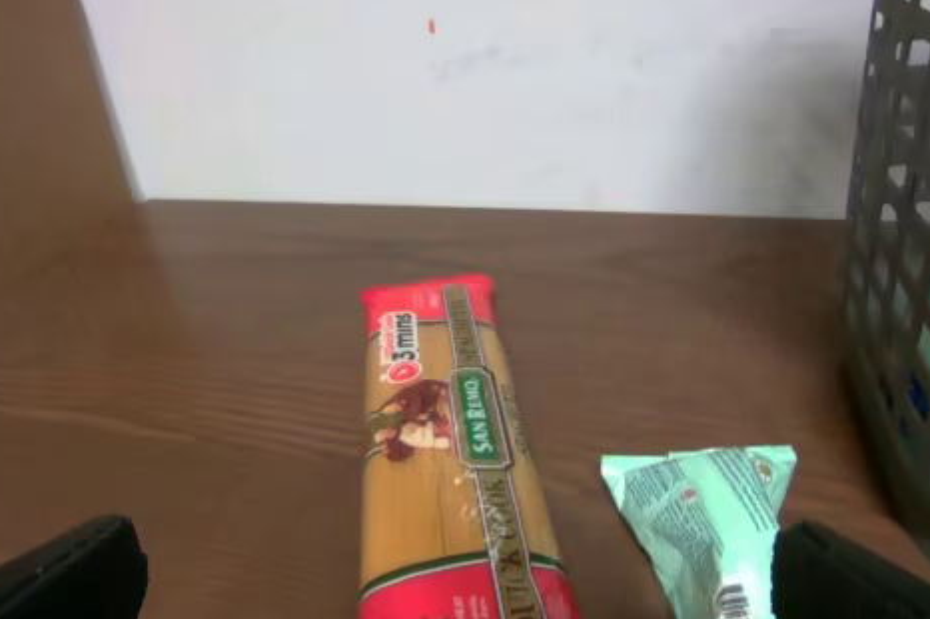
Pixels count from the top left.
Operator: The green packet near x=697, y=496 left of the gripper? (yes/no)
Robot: no
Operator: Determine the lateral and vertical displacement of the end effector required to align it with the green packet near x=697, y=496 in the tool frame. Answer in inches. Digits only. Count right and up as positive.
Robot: 3.9, -4.1
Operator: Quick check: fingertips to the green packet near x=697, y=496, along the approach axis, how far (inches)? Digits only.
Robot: 5.2
